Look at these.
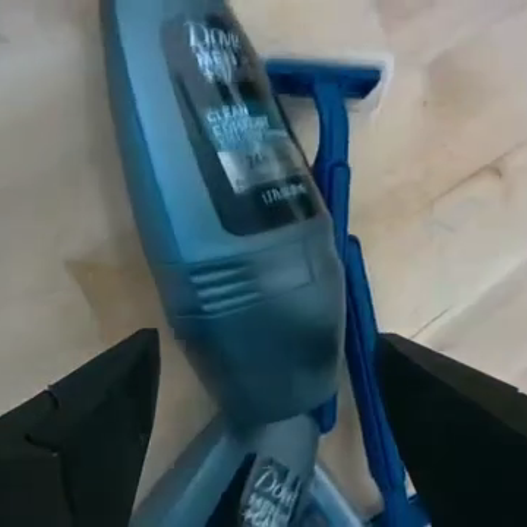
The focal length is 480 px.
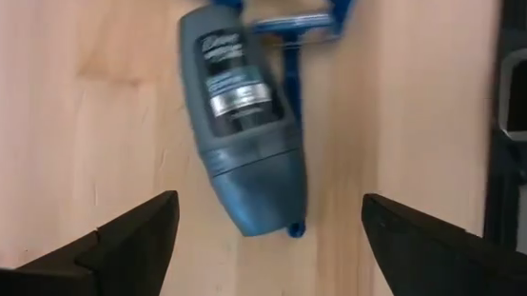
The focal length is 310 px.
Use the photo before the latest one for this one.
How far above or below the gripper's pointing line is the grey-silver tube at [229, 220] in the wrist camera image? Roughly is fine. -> 3 cm up
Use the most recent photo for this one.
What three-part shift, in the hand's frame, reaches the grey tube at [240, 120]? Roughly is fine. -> 1 cm to the left; 2 cm up; 4 cm forward
